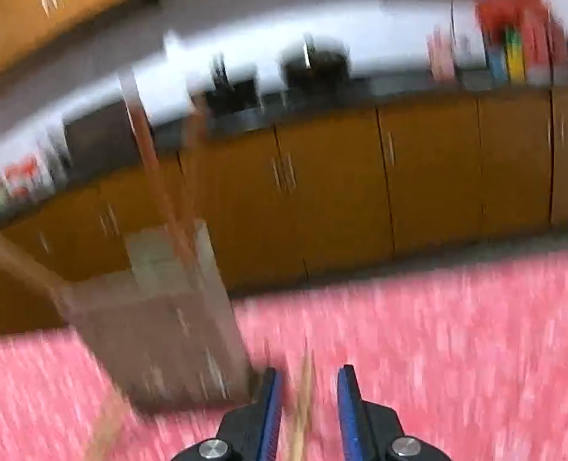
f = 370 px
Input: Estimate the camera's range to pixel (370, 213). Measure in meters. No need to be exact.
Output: Roughly 1.4 metres.
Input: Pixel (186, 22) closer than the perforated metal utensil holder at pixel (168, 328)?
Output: nope
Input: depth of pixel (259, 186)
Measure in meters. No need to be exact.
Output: Around 1.4 metres.
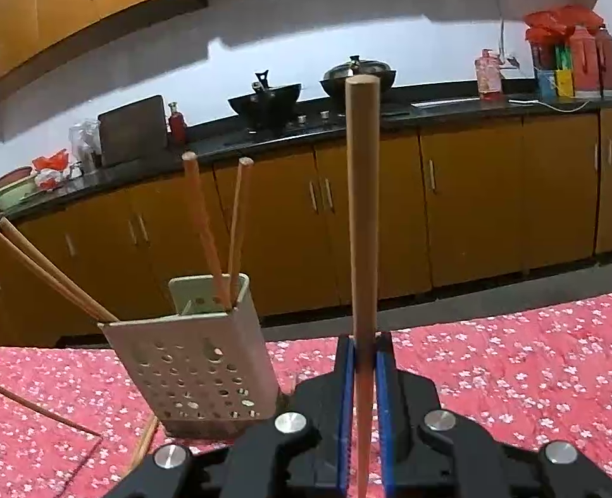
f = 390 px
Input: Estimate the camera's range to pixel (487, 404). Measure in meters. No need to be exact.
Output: Roughly 0.3 metres.
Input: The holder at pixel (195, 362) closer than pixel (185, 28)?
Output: yep
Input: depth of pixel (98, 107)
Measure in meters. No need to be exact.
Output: Around 1.9 metres.
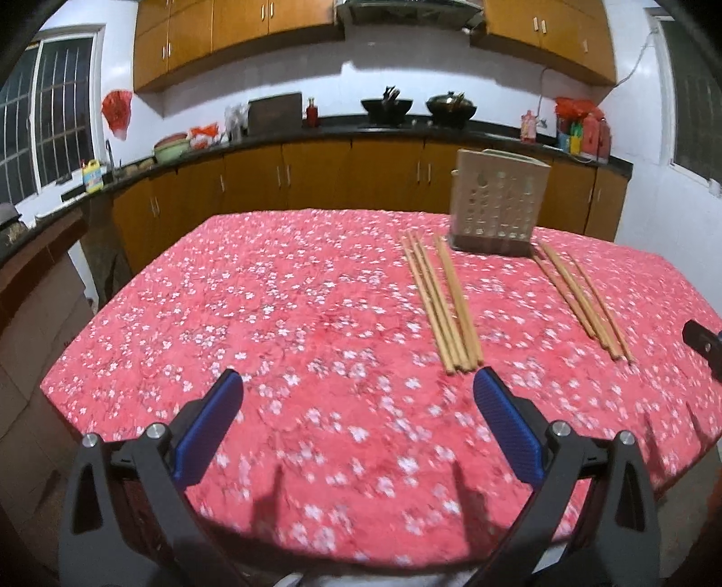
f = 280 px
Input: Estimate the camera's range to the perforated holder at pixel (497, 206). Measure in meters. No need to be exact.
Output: Roughly 0.3 metres.
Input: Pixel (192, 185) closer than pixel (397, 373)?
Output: nope
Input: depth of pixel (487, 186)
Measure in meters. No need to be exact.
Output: Around 0.3 metres.
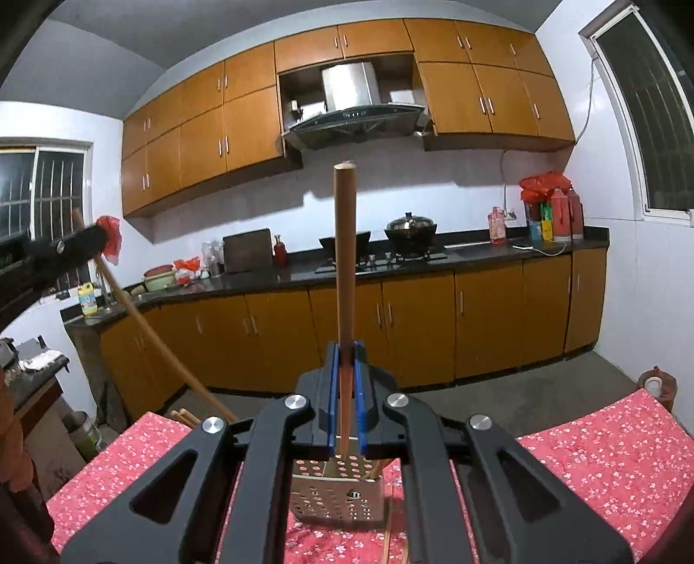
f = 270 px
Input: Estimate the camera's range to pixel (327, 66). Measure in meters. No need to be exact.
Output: Roughly 1.3 metres.
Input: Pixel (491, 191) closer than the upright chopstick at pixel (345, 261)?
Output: nope
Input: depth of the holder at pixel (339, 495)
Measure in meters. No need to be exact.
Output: Around 0.2 metres.
